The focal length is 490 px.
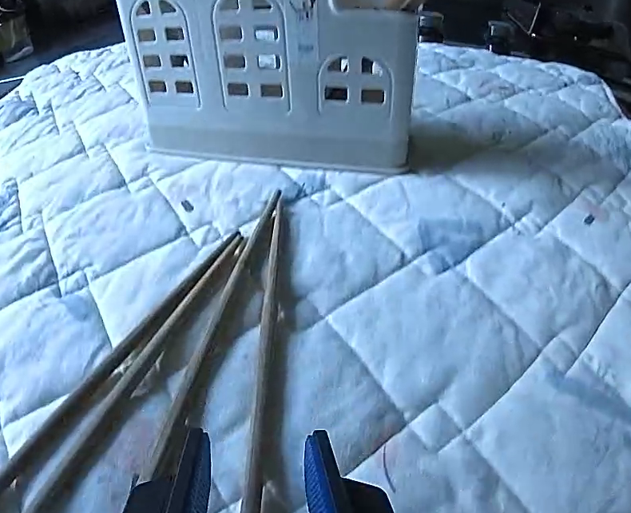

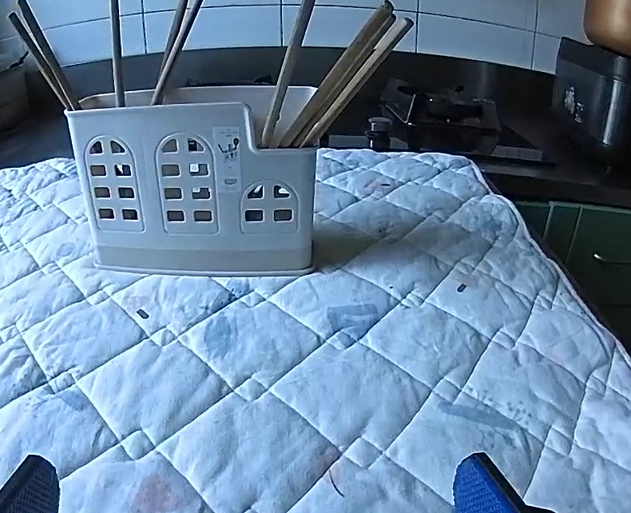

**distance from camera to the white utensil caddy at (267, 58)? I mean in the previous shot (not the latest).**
281 mm.

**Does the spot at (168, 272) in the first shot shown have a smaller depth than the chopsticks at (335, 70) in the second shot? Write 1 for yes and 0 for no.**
1

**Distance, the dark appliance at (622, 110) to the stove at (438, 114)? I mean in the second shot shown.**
372 mm.

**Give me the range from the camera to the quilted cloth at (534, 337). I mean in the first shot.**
213 mm.

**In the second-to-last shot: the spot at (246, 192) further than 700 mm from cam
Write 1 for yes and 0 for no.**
0

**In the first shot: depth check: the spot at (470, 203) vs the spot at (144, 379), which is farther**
The spot at (470, 203).

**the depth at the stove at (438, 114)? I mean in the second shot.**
923 mm.

